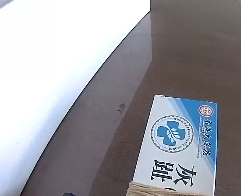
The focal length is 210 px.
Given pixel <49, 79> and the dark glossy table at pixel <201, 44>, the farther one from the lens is the dark glossy table at pixel <201, 44>.
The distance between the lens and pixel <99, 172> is 0.14 m.
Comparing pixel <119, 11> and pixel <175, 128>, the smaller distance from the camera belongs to pixel <175, 128>.
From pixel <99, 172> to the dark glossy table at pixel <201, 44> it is 0.20 m.
